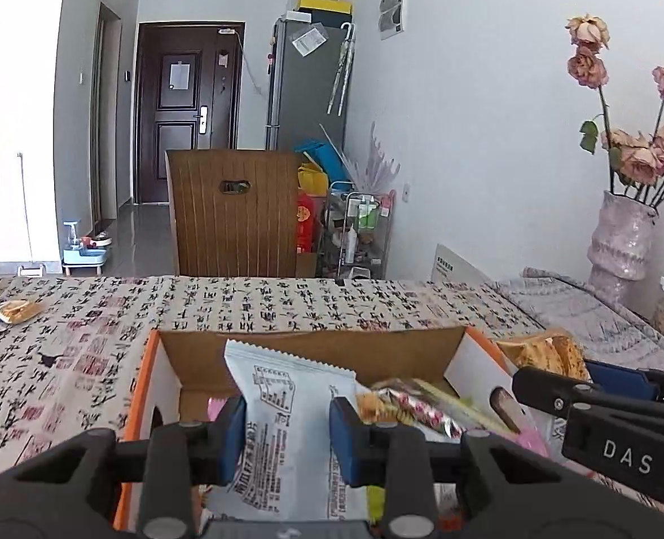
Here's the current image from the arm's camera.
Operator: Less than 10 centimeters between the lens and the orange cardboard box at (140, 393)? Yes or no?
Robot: No
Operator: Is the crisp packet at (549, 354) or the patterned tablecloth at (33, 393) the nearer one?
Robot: The crisp packet
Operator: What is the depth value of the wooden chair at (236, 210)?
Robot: Around 118.0 centimeters
